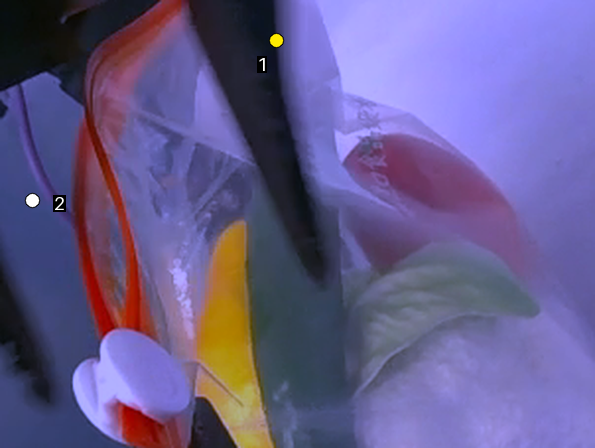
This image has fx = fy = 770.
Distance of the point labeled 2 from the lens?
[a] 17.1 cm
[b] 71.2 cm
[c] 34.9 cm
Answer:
[b] 71.2 cm
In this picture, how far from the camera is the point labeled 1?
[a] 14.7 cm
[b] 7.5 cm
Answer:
[a] 14.7 cm
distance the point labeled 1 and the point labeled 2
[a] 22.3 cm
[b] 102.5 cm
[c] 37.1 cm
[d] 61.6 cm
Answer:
[d] 61.6 cm
